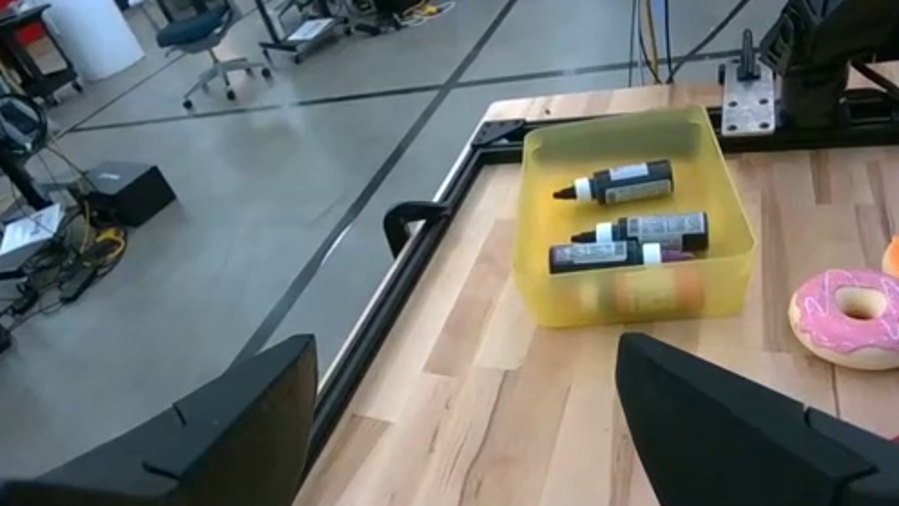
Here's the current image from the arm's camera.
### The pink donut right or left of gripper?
Right

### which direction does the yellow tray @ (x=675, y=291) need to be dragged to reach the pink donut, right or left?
Right

